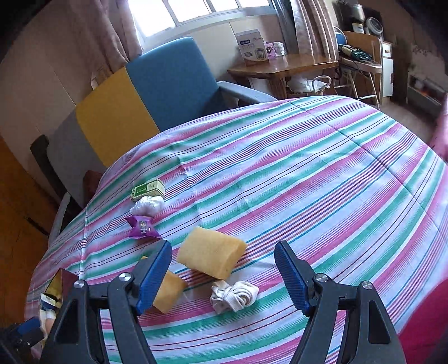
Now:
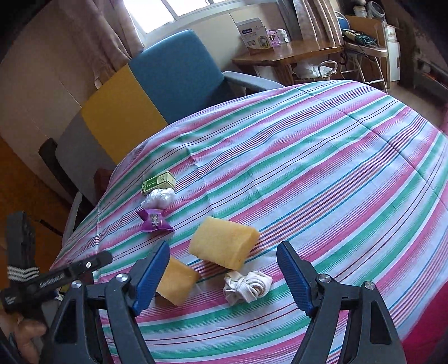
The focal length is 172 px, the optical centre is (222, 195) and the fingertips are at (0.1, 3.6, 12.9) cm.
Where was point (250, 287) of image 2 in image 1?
[237, 297]
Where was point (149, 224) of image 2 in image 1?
[137, 231]
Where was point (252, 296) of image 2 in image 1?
[239, 305]
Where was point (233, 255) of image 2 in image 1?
[221, 264]
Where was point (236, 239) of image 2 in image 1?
[224, 249]
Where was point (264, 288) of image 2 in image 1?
[250, 297]
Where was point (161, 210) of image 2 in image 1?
[150, 218]
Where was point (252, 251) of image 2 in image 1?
[239, 261]
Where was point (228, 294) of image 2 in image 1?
[215, 303]
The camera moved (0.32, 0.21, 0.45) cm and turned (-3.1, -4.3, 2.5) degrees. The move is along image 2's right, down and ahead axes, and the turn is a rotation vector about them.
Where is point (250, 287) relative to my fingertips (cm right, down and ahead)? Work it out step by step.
Match in image 1: (237, 297)
Lens distortion: too large to triangulate
Estimated depth ≈ 15.2 cm
Right of the camera ≈ 2.7 cm
Down from the camera ≈ 9.2 cm
From the fingertips = (right, down, depth) − fingertips = (2.7, 9.2, 15.2) − (0.1, 3.6, 12.9) = (2.6, 5.6, 2.3) cm
If I closed now, would that point be between the fingertips? no
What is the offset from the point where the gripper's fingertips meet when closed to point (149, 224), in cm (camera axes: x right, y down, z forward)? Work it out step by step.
Match in image 1: (137, 231)
Lens distortion: too large to triangulate
Estimated depth ≈ 26.2 cm
Right of the camera ≈ -12.0 cm
Down from the camera ≈ 4.7 cm
From the fingertips = (right, down, depth) − fingertips = (-12.0, 4.7, 26.2) − (0.1, 3.6, 12.9) = (-12.1, 1.1, 13.3) cm
If I closed now, would that point be between the fingertips? no
